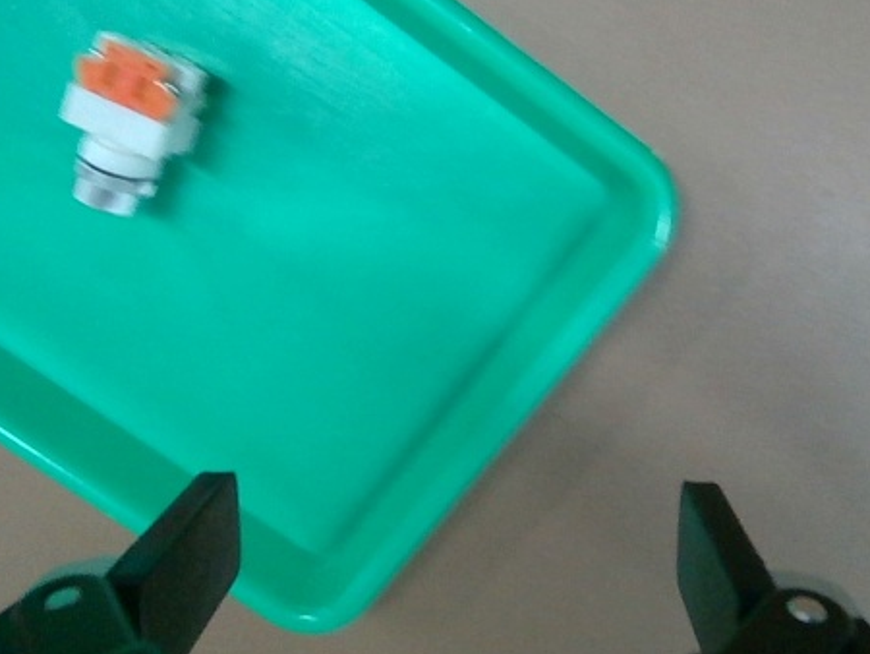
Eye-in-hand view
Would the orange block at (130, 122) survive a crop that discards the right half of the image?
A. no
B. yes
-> B. yes
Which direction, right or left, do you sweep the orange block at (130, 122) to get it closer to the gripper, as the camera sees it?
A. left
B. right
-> B. right
